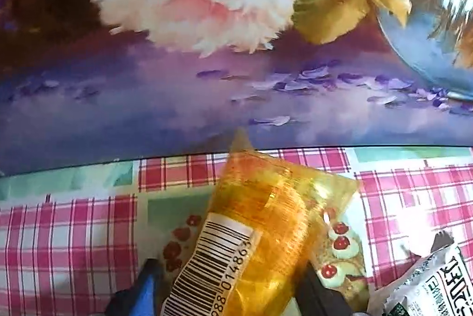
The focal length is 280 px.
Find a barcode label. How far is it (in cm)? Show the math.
Position in the image: (194, 306)
Opposite edges: (182, 268), (233, 289)
Size in pixels = √((233 − 182)² + (289 − 268)²) = 55 px
Actual size ≈ 2.0 cm
Depth = focal length × actual size / size in pixels = 280 × 2.0 / 55 = 10.2 cm
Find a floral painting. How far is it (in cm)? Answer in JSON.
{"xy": [99, 17], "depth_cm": 8.6}
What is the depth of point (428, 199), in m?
0.148
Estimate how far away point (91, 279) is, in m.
0.137
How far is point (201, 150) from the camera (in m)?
0.155
